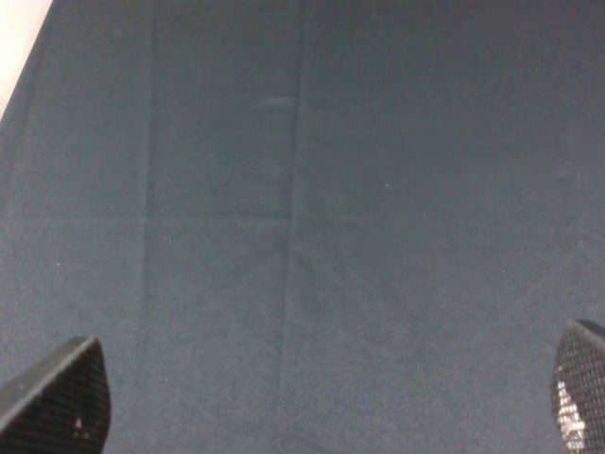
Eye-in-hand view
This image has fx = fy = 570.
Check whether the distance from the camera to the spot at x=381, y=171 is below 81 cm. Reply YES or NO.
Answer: YES.
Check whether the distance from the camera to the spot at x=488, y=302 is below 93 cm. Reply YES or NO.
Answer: YES.
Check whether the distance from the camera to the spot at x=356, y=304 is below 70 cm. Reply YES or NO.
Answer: YES.
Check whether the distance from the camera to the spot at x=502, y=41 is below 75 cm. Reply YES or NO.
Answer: YES.
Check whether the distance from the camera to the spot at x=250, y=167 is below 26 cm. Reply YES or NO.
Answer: NO.
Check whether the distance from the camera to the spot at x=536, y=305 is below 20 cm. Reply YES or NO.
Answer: NO.
